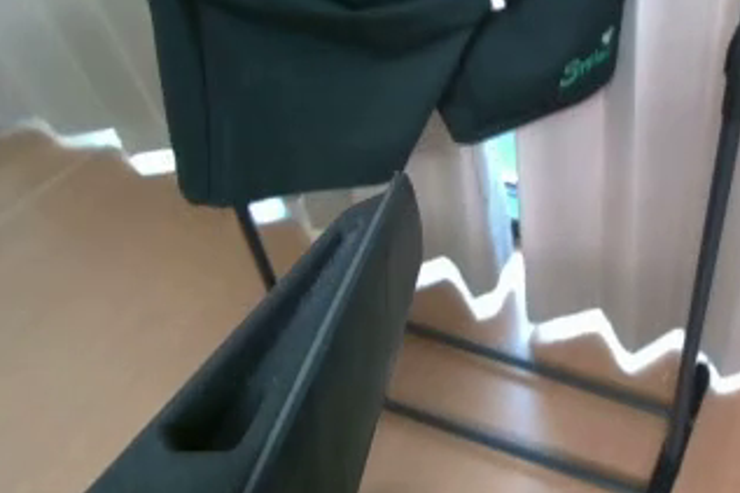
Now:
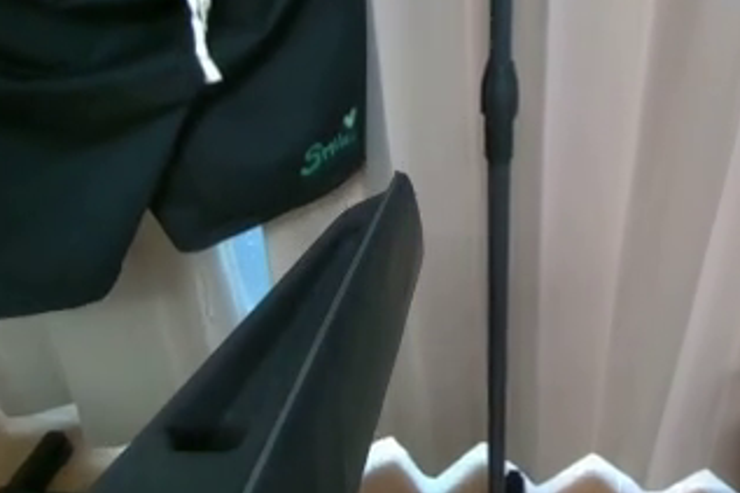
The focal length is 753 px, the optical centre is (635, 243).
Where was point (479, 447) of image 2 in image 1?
[676, 333]
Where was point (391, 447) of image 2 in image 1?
[597, 319]
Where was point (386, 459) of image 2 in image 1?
[589, 330]
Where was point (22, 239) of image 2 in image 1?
[343, 131]
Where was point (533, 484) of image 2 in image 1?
[719, 376]
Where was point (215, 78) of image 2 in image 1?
[500, 5]
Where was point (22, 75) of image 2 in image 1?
[353, 2]
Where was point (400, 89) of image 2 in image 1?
[655, 15]
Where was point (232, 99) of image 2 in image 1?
[508, 19]
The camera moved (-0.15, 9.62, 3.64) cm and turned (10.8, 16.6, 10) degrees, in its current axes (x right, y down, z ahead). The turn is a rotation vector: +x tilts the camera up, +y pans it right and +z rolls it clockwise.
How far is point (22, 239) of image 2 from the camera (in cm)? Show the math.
Same point in image 1: (343, 131)
Lens distortion: too large to triangulate
Estimated depth ≈ 61.6 cm
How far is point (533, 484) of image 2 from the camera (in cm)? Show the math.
Same point in image 1: (719, 376)
Lens distortion: small
Corrected for the turn = (719, 376) rotated by (-10.8, -16.6, -10) degrees = (535, 532)
Parallax in y = 532 − 484 = 48 px
Pixels from centre = 532 − 243 = 289 px
Depth = (focal length × move down − pixels from centre × move ahead) ÷ parallax = (753 × 9.62 − 289 × 3.64) ÷ 48 = (7243.86 − 1051.96) ÷ 48 = 6191.9 ÷ 48 = 129.0 cm
